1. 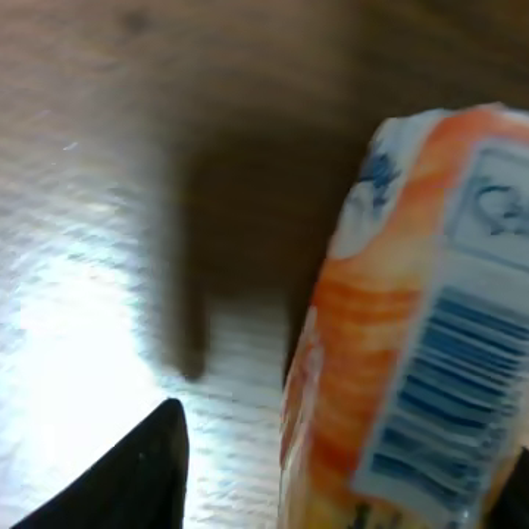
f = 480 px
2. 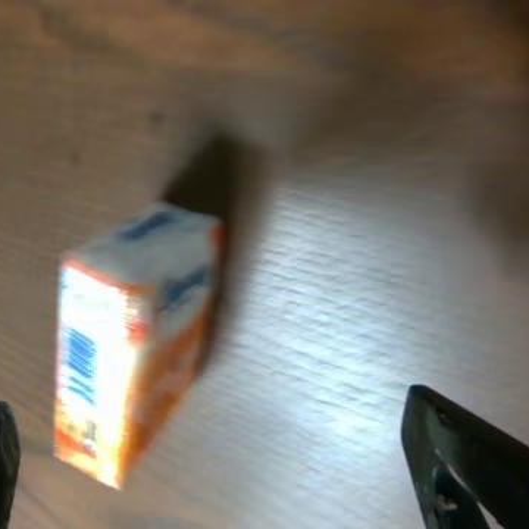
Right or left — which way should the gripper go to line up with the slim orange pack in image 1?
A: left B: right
B
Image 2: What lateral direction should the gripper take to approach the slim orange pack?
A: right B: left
B
